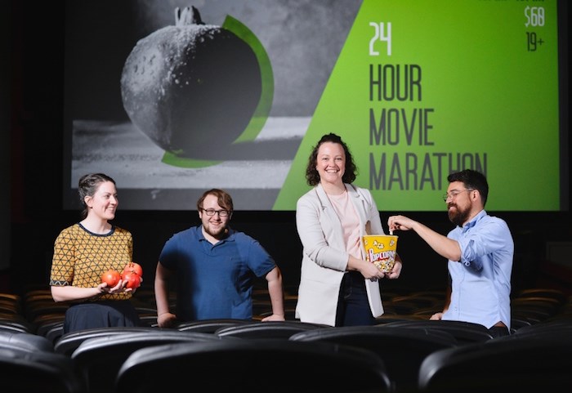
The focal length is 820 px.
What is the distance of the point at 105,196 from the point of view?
140 inches

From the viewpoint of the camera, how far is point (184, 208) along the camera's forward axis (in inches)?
323

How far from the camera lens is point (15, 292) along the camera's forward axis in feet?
27.2

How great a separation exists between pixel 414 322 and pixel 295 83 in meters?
5.98

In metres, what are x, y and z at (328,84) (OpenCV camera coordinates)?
(0.42, -1.11, 8.21)

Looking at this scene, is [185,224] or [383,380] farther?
[185,224]

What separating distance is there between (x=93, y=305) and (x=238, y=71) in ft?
16.8

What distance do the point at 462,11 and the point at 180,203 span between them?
3.39m

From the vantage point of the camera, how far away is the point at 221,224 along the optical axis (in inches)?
157

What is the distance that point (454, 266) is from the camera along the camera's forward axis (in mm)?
3797

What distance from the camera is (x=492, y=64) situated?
26.9ft

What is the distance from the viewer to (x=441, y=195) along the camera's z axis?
8.14 meters

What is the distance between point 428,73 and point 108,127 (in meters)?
3.24

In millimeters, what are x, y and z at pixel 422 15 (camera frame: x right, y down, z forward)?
(1366, -1802, 8227)

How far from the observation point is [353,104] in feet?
26.8

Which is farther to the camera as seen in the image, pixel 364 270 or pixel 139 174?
pixel 139 174

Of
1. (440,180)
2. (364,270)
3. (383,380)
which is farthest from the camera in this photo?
(440,180)

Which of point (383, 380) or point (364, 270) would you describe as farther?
point (364, 270)

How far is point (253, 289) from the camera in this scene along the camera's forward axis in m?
7.71

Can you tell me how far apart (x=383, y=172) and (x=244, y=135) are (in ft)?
4.69

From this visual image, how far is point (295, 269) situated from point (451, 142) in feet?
6.70

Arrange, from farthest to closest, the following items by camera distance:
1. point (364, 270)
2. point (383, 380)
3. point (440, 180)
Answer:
point (440, 180) > point (364, 270) > point (383, 380)

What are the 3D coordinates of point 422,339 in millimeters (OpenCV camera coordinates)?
(322, 339, 1953)
